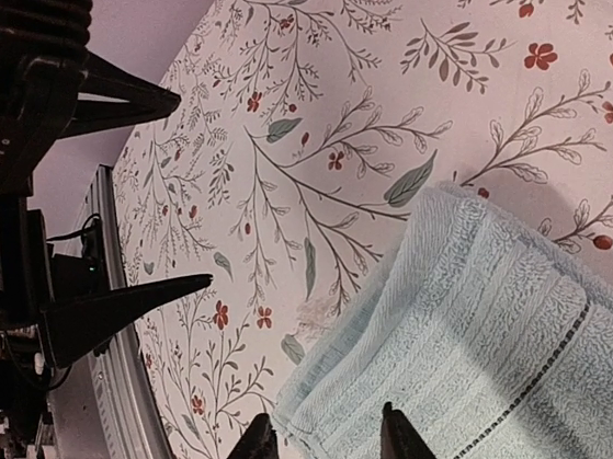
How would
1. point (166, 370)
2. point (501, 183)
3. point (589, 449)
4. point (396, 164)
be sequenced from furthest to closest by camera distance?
point (166, 370) → point (396, 164) → point (501, 183) → point (589, 449)

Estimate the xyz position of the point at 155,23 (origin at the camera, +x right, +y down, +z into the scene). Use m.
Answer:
(-0.220, -0.295, 0.452)

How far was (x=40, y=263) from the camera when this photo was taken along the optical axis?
14.0 centimetres

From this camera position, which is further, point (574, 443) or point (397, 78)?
point (397, 78)

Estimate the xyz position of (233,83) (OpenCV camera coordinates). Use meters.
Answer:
(-0.066, -0.129, 0.310)

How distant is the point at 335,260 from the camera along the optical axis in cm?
19.7

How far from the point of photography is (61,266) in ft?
1.333

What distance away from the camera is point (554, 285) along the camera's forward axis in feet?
0.311

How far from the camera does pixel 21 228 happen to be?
4.87 inches

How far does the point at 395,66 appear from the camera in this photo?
19.5 cm

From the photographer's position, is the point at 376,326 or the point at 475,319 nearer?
the point at 475,319

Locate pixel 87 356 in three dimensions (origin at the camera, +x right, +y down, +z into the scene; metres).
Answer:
(-0.314, 0.178, 0.449)

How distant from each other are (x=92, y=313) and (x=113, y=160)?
55.3 centimetres

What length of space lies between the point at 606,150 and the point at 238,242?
0.223m

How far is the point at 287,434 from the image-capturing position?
7.11 inches

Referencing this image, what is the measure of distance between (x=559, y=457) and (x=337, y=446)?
0.101m

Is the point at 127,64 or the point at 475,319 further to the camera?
the point at 127,64

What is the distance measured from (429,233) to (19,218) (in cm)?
16.1

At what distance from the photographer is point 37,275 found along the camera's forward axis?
0.448 ft

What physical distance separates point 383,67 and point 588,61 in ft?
0.374

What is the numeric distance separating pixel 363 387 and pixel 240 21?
347 millimetres

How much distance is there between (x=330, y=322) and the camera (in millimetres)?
190

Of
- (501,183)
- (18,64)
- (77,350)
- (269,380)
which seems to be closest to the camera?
(18,64)
